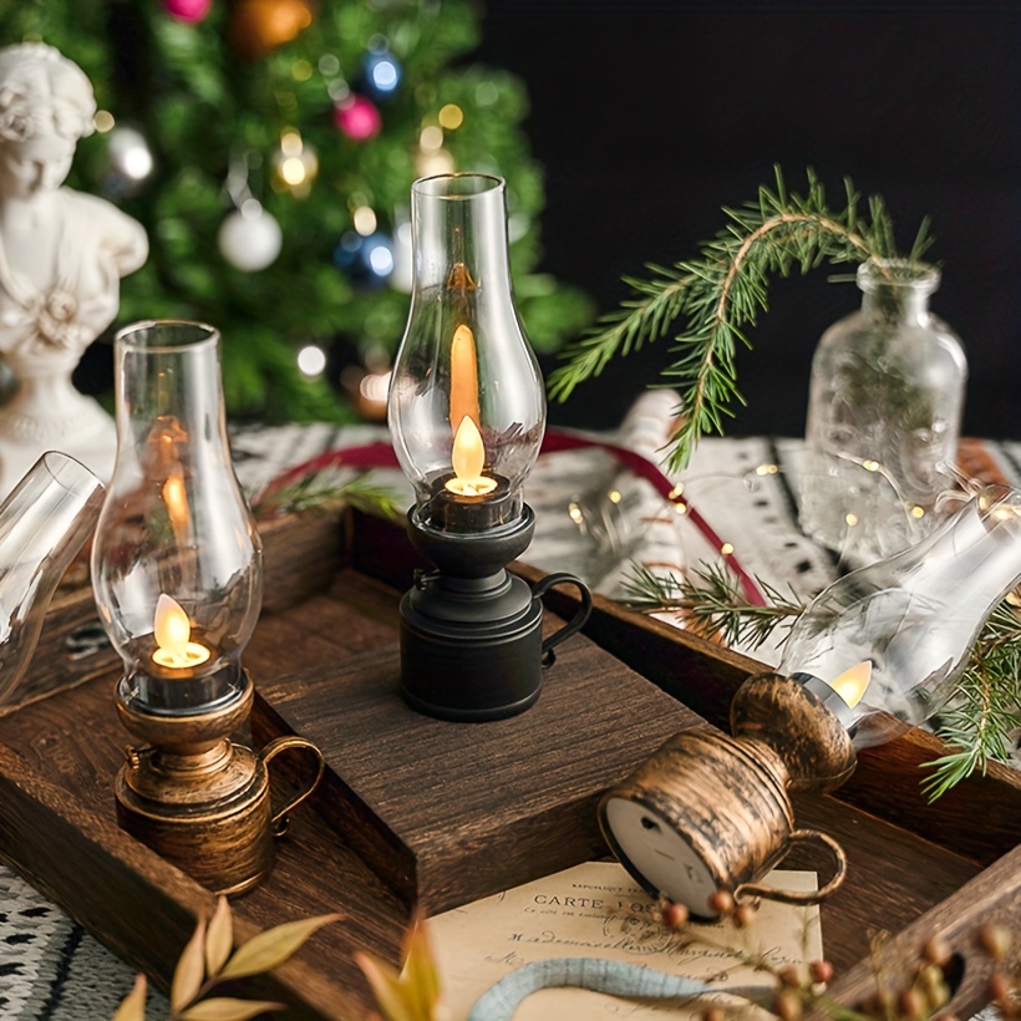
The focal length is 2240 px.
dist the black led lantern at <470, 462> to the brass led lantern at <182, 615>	103 mm
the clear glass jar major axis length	119 mm
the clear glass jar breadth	59 mm
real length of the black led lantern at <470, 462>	164 mm
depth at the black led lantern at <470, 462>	680 mm
